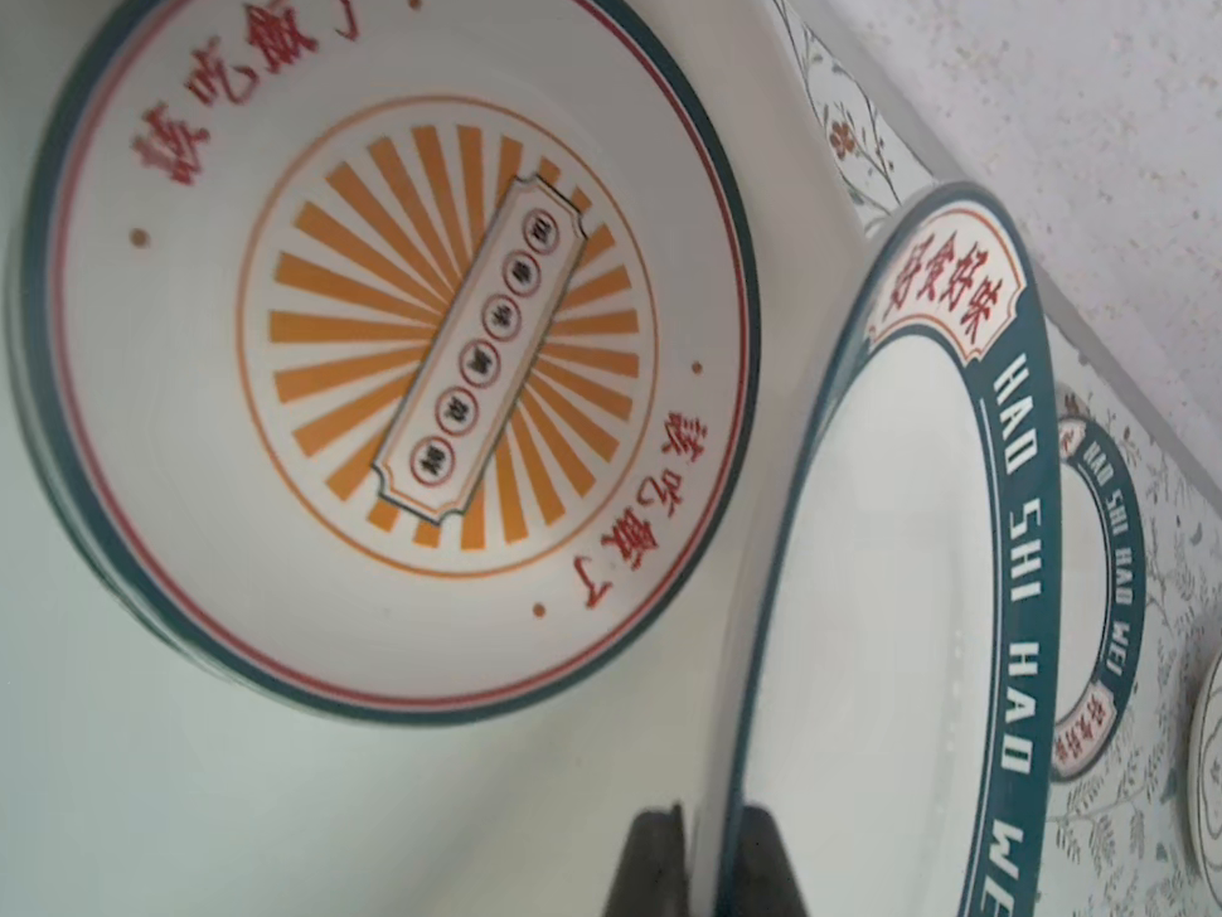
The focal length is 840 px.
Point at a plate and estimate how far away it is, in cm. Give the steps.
Pixel: (383, 287)
Edges: (22, 238), (756, 376)
Span in the image = √((756 - 22)² + (376 - 238)²) = 747 px
Physical span ≈ 17.6 cm
Distance = focal length × physical span / span in the image = 840 × 17.6 / 747 = 19.8 cm
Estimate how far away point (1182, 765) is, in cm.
59.1
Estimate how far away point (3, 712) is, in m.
0.170
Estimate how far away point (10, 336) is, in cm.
14.9
